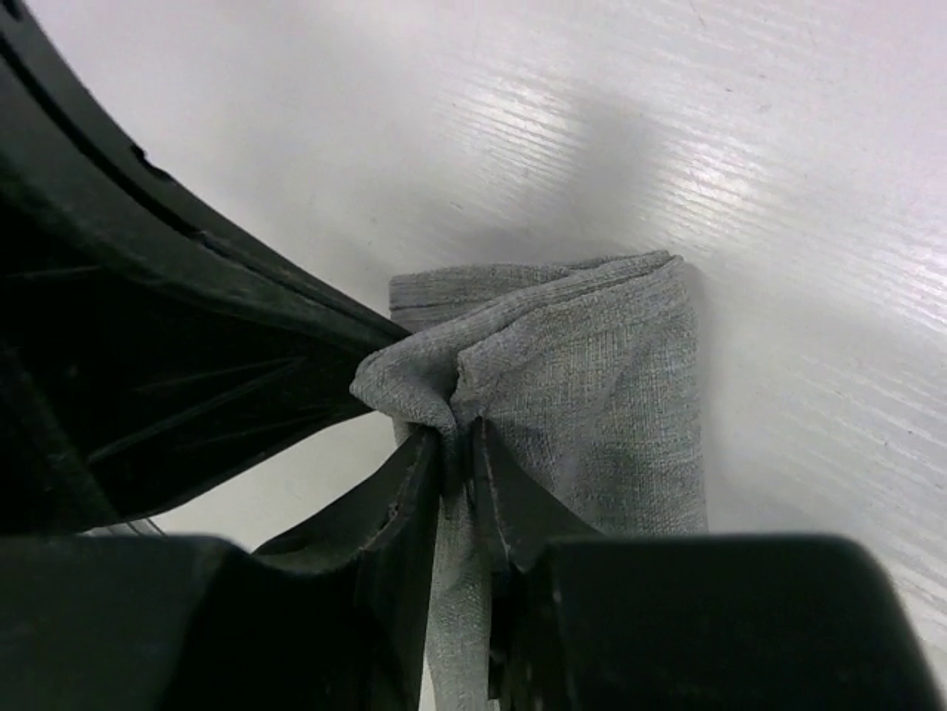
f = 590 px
left/right distance from the fingertips to the cloth at (567, 354)
A) 2.8 cm left B) 2.8 cm right

B

